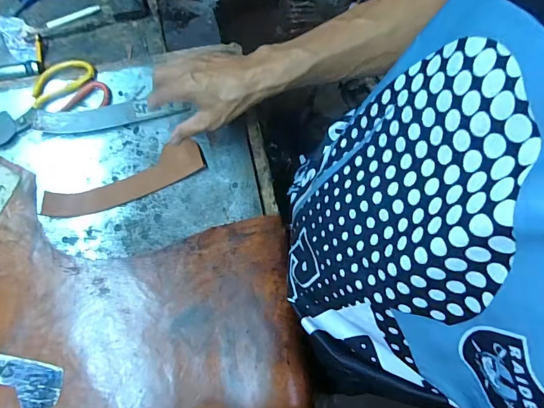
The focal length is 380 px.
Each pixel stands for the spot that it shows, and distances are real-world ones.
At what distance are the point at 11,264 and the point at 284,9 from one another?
1.55 meters

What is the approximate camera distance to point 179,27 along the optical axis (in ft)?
3.48

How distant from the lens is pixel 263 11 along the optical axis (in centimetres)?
175.8

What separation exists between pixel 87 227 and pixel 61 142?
0.13 m

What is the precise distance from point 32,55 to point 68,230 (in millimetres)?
296

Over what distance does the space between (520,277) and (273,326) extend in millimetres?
287

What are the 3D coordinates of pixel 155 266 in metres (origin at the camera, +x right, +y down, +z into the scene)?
(-0.145, 0.078, 0.460)

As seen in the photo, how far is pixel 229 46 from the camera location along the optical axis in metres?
0.58

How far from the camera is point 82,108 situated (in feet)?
1.70

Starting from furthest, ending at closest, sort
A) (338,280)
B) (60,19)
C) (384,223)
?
(60,19) > (338,280) > (384,223)

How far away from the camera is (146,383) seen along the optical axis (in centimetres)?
41.2

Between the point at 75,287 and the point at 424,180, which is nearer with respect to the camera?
the point at 424,180

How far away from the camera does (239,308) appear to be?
0.45 metres

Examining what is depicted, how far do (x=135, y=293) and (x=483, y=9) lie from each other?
1.353 ft

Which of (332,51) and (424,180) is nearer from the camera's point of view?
(424,180)

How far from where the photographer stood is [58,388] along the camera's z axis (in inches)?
15.64

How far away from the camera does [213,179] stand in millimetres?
505

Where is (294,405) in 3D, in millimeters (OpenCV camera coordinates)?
(24, 223, 413)

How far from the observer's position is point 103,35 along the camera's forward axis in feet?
1.98

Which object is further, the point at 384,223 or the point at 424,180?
the point at 384,223

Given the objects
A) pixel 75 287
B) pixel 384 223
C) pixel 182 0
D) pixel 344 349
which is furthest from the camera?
pixel 182 0

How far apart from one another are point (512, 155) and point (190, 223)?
357mm

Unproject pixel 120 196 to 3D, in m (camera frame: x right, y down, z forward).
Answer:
(-0.198, -0.009, 0.488)
